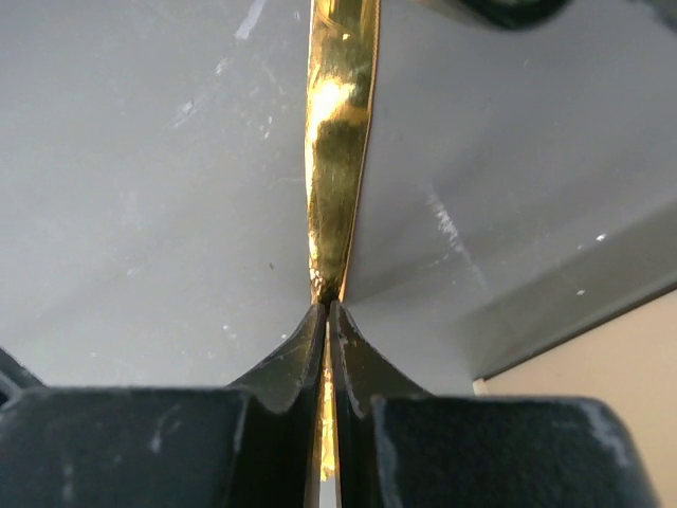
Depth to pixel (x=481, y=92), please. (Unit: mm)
121
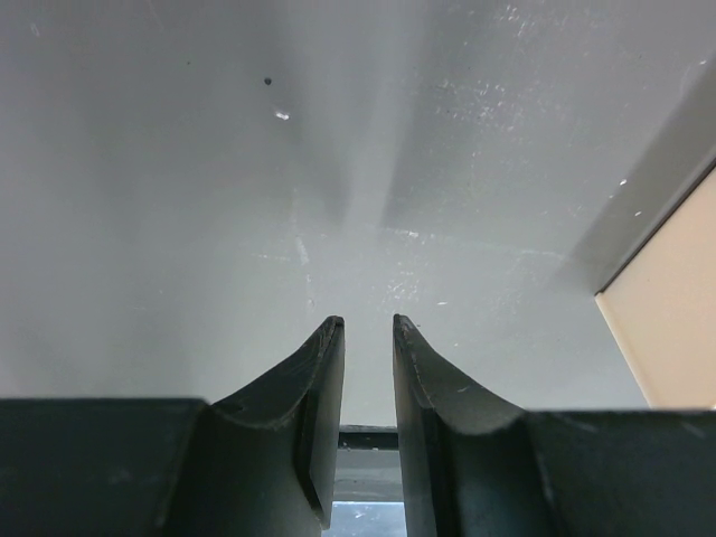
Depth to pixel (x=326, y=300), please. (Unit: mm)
210
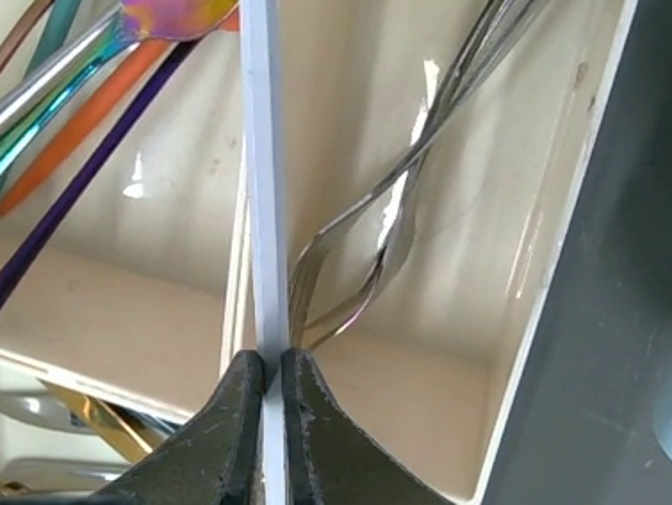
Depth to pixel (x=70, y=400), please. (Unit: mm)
299
